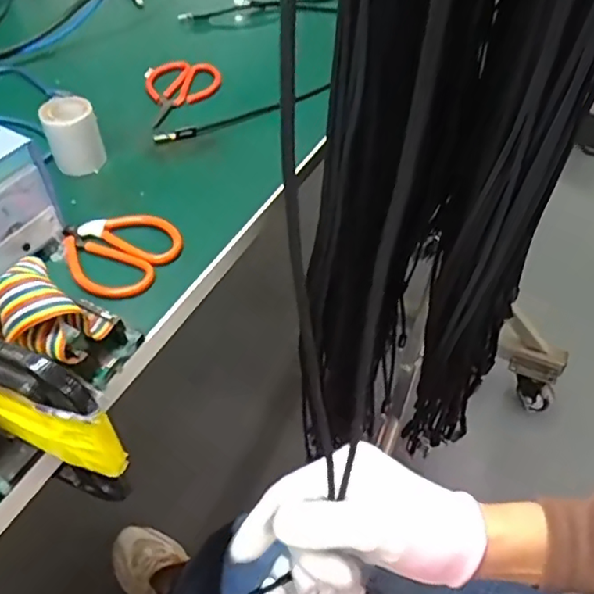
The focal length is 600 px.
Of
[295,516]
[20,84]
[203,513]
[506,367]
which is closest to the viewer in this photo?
[295,516]

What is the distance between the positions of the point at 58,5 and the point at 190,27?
25.9cm

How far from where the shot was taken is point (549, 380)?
3.770 feet

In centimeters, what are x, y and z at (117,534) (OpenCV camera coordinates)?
(-30.1, 39.9, 100.1)

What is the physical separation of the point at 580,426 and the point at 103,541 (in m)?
0.904

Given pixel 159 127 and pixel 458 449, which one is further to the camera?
pixel 458 449

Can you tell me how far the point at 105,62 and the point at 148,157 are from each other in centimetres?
17.4

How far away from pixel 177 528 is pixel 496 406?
2.155 ft

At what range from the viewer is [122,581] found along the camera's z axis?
95.7 cm

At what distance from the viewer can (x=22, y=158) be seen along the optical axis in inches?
15.73

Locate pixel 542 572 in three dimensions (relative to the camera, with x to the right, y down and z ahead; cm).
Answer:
(14.3, 16.1, 34.9)

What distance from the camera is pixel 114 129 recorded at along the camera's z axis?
22.17 inches

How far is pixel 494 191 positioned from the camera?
0.369 meters

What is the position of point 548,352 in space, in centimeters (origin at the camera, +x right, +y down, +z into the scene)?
(47.2, 10.3, 112.1)

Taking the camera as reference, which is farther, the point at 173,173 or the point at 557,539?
the point at 173,173

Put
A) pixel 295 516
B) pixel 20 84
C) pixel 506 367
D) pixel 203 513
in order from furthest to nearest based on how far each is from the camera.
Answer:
pixel 506 367 > pixel 203 513 > pixel 20 84 > pixel 295 516

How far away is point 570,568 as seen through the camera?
0.344 metres

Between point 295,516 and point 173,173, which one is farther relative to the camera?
point 173,173

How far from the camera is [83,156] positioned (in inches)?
19.58

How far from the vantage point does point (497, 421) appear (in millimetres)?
1210

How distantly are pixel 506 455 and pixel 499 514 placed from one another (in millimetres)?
943

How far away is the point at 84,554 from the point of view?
96.7 centimetres

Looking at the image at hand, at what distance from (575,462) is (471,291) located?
36.20 inches
